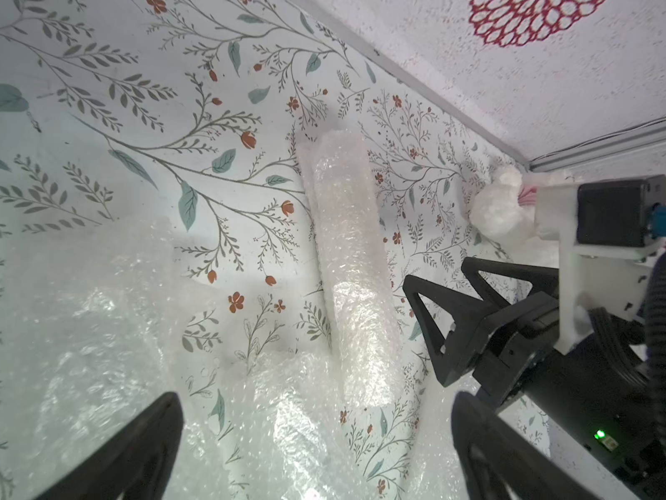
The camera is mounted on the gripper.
From point x=3, y=444, how far is point x=167, y=142? (Unit: centimeters) Use a full sentence.
Point x=3, y=444 and point x=167, y=142 sit about 22 cm from each other.
What's the camera depth reading for point x=442, y=435? (Unit: centimeters) Use a full sentence.
Point x=442, y=435 sits 40 cm from the camera.
Estimate how far from the lens point x=167, y=142 is. (Unit: centimeters) Use a full sentence.
Point x=167, y=142 appears at a camera distance of 23 cm.
